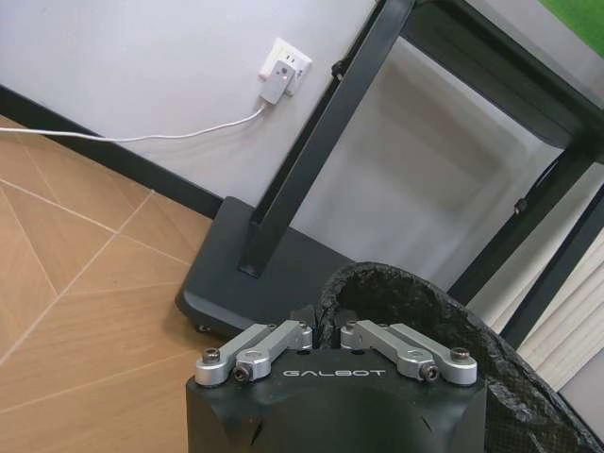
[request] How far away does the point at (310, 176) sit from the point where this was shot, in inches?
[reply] 23.4 in
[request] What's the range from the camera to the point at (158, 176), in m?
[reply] 0.869 m
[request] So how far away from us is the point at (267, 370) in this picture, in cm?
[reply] 16.1 cm
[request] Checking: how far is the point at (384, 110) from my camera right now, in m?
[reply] 0.848 m
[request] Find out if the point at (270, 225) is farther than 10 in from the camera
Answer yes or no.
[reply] yes
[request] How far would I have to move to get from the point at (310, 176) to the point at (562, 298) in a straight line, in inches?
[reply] 29.6 in
